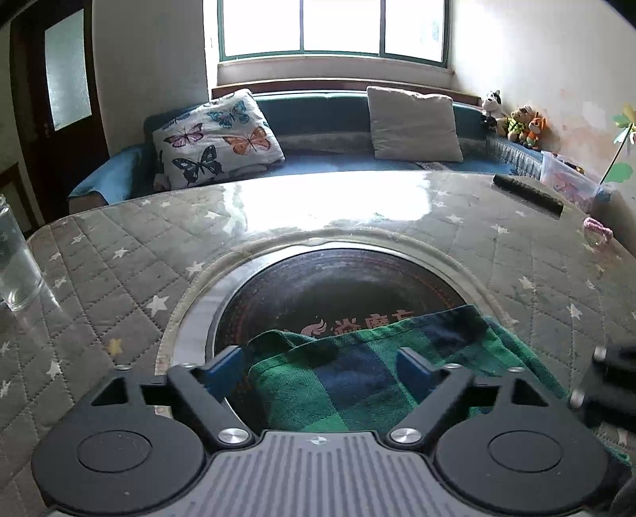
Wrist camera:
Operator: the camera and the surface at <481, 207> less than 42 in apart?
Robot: yes
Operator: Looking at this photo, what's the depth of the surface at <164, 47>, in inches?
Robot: roughly 47.4 in
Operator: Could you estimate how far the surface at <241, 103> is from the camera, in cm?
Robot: roughly 132.1 cm
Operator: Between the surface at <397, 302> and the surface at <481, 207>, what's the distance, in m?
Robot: roughly 0.286 m
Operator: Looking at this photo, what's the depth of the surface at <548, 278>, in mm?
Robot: roughly 288 mm
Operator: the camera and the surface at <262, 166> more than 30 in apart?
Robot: yes
